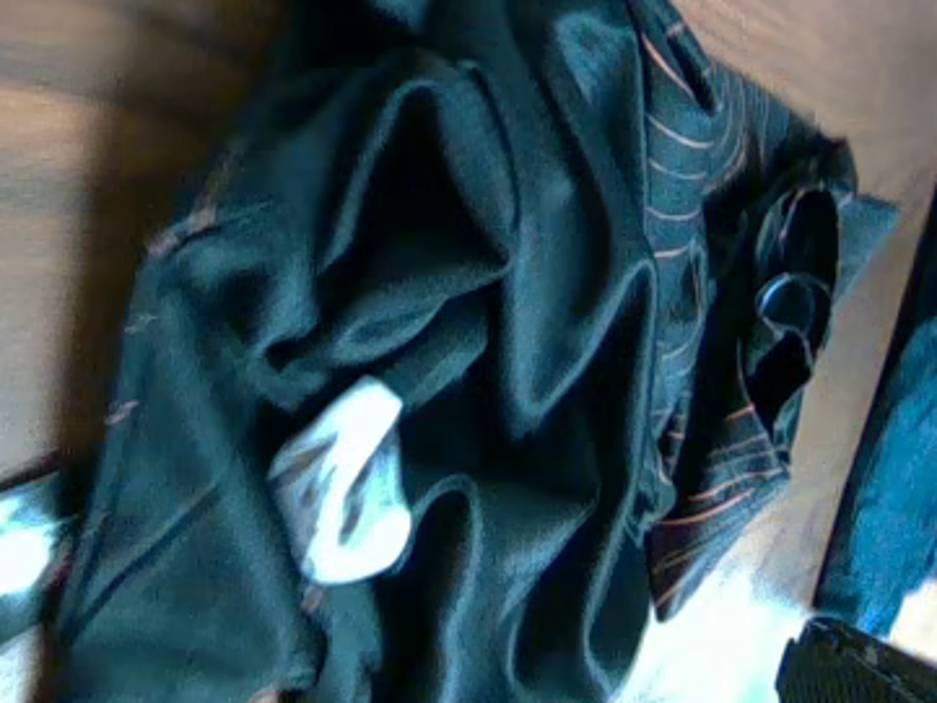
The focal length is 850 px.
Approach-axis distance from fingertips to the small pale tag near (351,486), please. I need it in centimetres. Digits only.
6.2
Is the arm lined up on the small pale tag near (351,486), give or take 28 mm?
yes
